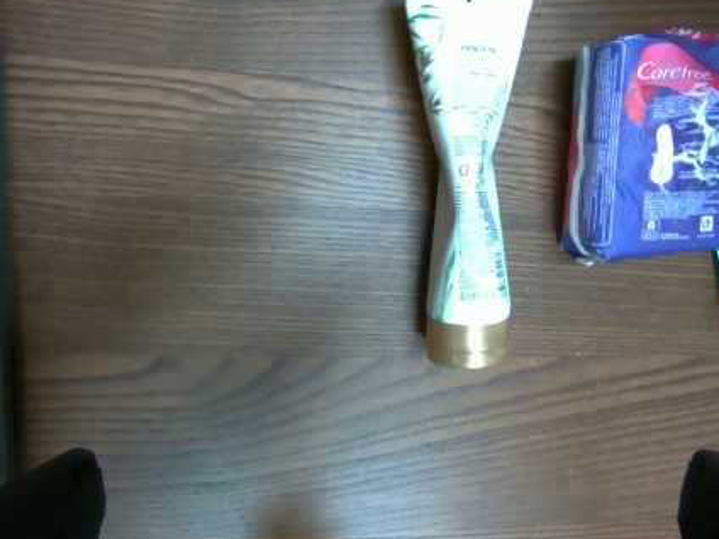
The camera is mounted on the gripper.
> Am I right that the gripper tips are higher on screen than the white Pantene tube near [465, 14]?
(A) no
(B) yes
A
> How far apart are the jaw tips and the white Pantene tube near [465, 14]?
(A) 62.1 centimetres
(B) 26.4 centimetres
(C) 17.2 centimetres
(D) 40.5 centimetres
B
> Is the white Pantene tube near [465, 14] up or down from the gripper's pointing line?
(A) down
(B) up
B
